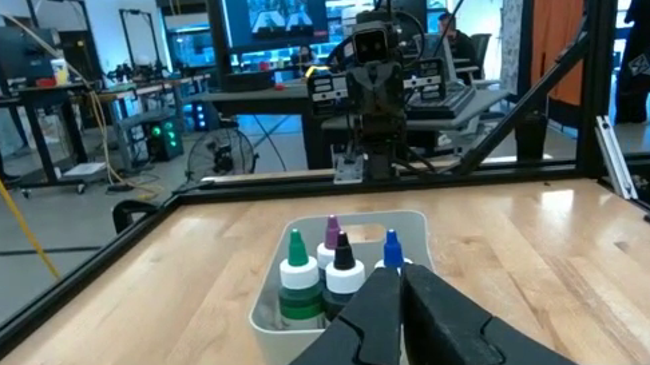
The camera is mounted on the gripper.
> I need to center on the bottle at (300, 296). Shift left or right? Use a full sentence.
Relative to the gripper, the bottle at (300, 296) is on the left.
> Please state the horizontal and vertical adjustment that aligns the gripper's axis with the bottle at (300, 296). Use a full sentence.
Aligning the claw with the bottle at (300, 296) in the gripper's own frame takes 50 millimeters to the left and 115 millimeters down.
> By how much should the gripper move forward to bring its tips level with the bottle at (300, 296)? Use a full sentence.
For the fingertips to be even with the bottle at (300, 296), the arm must advance 171 millimeters.
